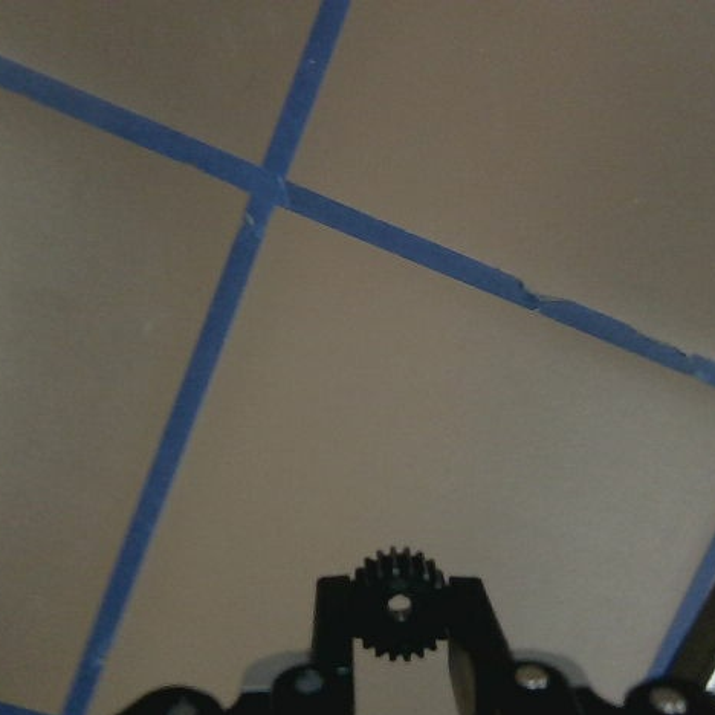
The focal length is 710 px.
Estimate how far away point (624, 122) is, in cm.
27.6
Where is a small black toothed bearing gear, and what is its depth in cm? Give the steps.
Location: (399, 587)
Edges: (400, 552), (400, 654)
Apparent size = 654 − 552 = 102 px
Physical size ≈ 2.1 cm
Distance = focal length × physical size / apparent size = 710 × 2.1 / 102 = 14.6 cm
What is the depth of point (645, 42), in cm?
27.1
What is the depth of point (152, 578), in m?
0.290
